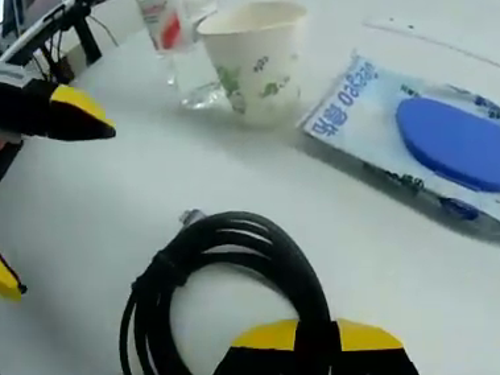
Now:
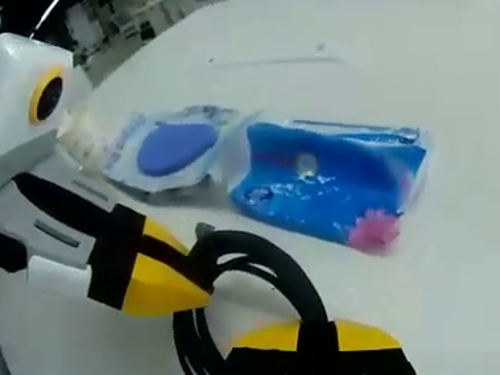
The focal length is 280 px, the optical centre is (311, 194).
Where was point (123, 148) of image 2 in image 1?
[352, 102]
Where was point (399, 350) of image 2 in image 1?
on the gripper
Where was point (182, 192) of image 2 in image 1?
out of view
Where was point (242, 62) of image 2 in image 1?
[464, 48]
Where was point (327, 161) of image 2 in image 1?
out of view
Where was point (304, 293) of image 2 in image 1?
on the gripper
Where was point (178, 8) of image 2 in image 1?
out of view
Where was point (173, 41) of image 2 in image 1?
out of view
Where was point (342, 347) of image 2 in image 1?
on the gripper
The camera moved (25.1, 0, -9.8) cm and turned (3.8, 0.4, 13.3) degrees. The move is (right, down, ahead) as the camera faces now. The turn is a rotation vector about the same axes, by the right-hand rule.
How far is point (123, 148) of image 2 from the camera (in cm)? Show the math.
Same point in image 1: (352, 102)
Lens distortion: too large to triangulate
Estimated depth ≈ 29.2 cm
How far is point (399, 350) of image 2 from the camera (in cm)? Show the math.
Same point in image 1: it moves with the camera, so can't triangulate
Estimated depth ≈ 7.7 cm
